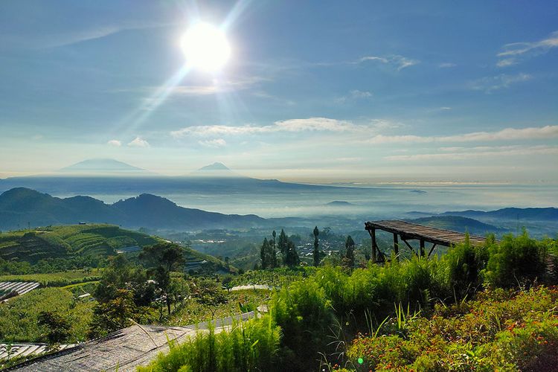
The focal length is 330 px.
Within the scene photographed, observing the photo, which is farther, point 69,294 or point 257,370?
point 69,294

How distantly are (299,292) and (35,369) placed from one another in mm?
2705

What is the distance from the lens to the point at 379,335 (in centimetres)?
402

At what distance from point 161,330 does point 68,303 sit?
51.2m

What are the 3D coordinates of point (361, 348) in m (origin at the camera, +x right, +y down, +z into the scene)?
(0.82, 1.61, 3.28)

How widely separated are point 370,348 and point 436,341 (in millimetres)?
628

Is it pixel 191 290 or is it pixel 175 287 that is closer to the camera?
pixel 191 290

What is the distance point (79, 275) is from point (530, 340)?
285ft

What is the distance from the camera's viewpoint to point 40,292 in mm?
55219

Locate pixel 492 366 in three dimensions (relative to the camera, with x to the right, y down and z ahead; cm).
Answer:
(164, 139, 256)

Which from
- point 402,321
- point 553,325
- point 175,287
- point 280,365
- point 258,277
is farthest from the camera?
point 258,277

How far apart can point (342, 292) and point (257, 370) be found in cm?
191

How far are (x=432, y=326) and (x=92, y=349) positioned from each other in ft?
11.7

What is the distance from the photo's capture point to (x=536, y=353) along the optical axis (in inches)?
104

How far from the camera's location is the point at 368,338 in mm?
3611

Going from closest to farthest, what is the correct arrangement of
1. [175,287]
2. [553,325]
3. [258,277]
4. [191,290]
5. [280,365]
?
1. [553,325]
2. [280,365]
3. [191,290]
4. [175,287]
5. [258,277]

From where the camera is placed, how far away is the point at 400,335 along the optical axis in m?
3.87

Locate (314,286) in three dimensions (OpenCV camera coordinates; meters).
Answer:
(0.45, 1.30, 4.27)

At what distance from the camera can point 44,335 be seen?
27.1 meters

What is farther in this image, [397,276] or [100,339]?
[397,276]

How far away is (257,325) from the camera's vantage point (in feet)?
10.6

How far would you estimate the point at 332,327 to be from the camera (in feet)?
13.5

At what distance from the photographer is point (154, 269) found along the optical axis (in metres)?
33.4
